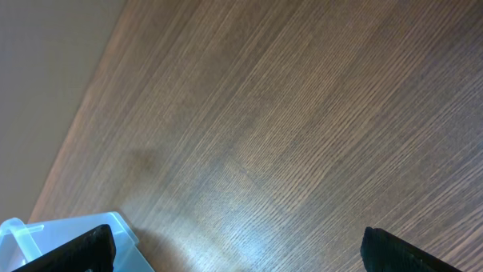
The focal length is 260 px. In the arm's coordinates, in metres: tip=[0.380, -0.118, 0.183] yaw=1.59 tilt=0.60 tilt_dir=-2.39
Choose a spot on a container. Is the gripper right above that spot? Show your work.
Container: pixel (24, 241)
Where the gripper would land: (323, 178)
Gap right in the picture ≈ -0.300 m
Gap up in the picture ≈ -0.074 m
Picture right, in the arm's axes = (cos(yaw), sin(yaw)) = (cos(1.59), sin(1.59)) = (-0.019, 1.000)
Picture up, in the arm's axes = (-sin(yaw), cos(yaw)) = (-1.000, -0.019)
Move = gap right × picture right + gap up × picture up = -0.300 × (-0.019, 1.000) + (-0.074) × (-1.000, -0.019) = (0.080, -0.299) m
New position = tip + move = (0.380, -0.118) + (0.080, -0.299) = (0.460, -0.417) m
Distance to move = √(0.080² + (-0.299)²) = 0.310 m
Lined up (within 0.02 m)? 0.310 ≥ 0.02, so no
